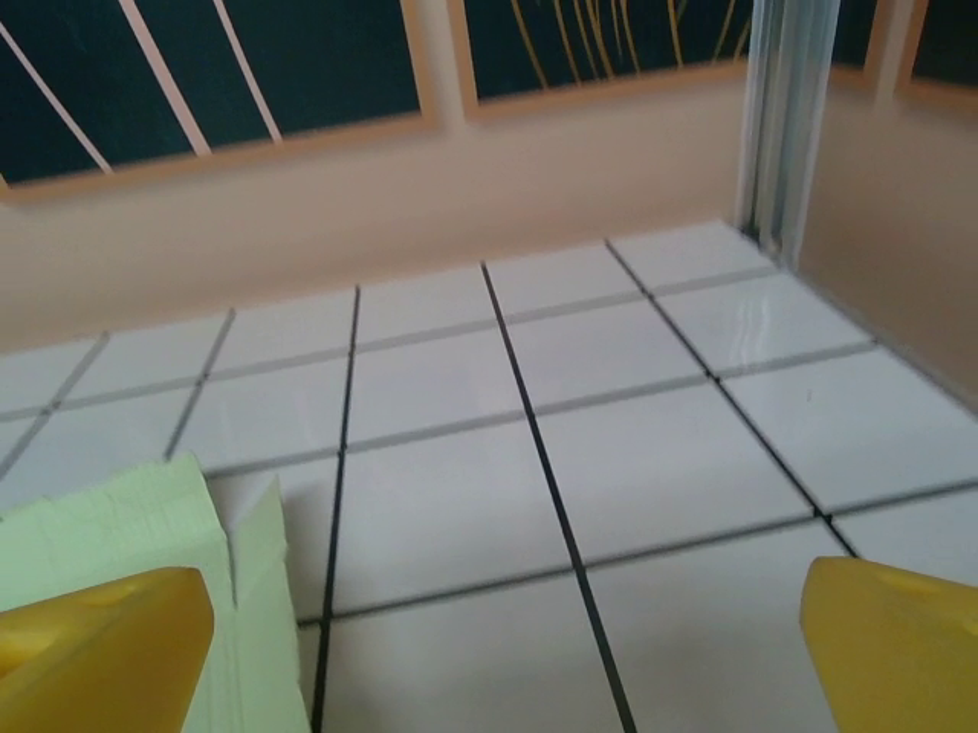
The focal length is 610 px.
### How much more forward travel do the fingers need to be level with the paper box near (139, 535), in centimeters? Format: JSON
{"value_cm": 14.1}

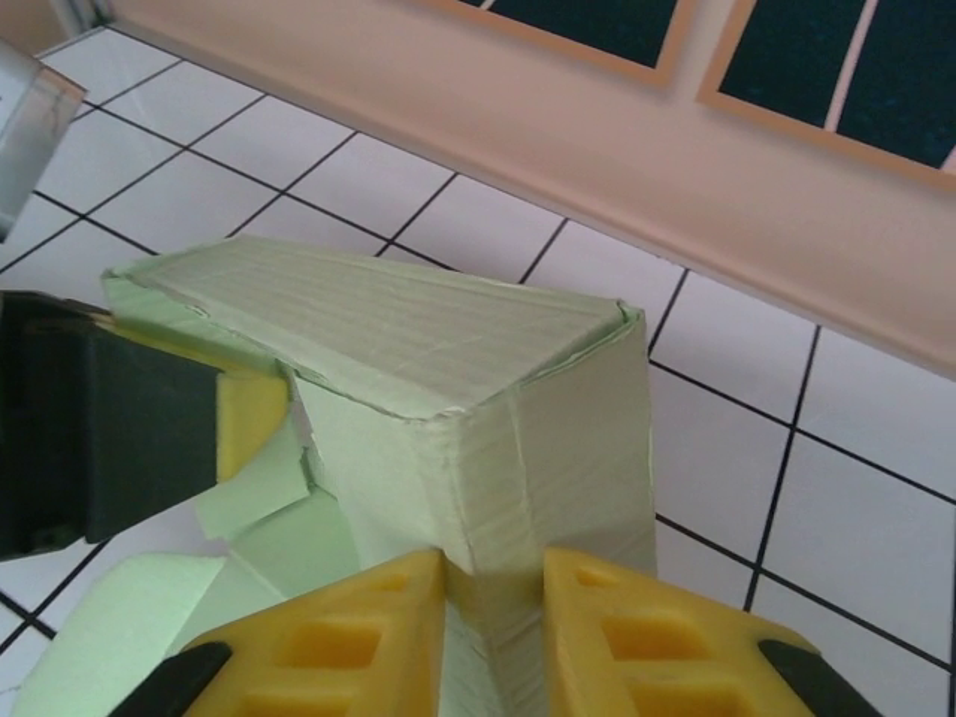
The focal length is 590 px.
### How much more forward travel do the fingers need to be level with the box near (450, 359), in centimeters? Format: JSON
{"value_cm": 1.2}

